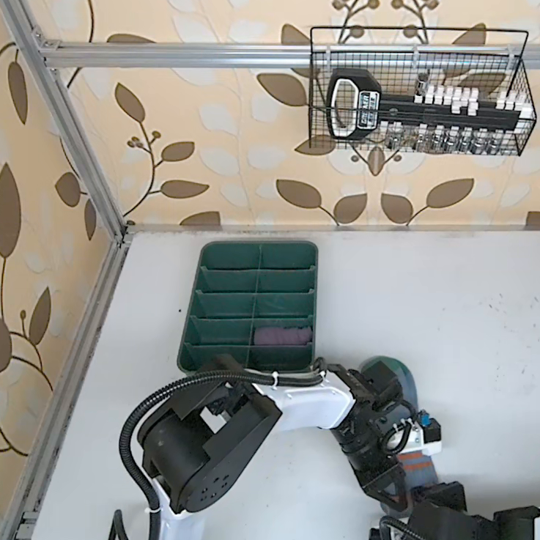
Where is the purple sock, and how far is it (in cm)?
(262, 335), 98.0 cm
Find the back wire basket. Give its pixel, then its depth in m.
(415, 91), 0.821 m
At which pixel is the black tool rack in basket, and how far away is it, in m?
(429, 118), 0.846 m
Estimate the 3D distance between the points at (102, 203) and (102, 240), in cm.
8.9
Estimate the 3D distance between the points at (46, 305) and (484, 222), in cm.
93.3
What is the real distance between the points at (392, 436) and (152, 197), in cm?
76.2
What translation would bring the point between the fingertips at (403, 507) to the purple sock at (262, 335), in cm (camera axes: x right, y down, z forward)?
-23.9, -25.1, 14.8
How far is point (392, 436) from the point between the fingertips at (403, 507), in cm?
12.4
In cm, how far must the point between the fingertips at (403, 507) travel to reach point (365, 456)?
12.6
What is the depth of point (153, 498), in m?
0.535
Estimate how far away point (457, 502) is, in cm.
75.5
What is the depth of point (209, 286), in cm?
109.3
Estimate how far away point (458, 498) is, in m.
0.756
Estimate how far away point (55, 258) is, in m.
1.040
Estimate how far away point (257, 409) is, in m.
0.511
